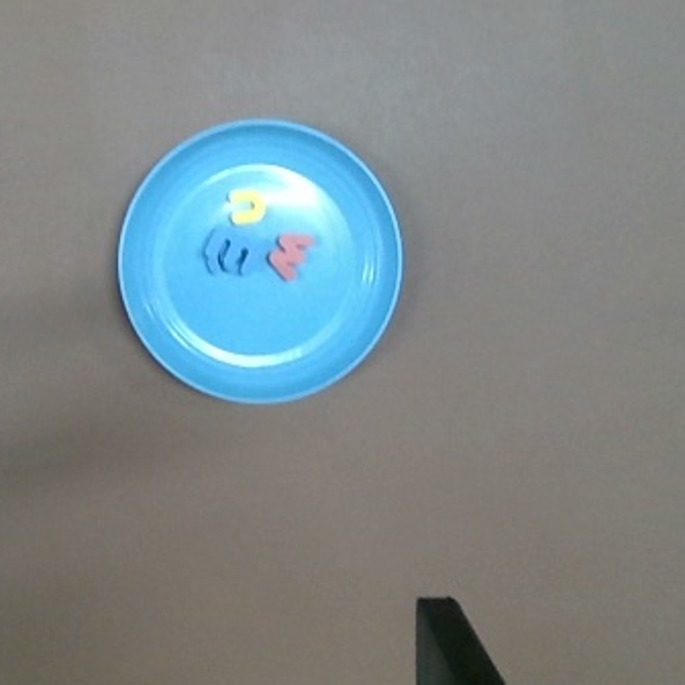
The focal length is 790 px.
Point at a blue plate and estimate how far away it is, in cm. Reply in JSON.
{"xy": [259, 259], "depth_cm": 56.7}
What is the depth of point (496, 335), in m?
0.587
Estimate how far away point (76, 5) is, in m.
0.539
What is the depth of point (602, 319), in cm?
58.9
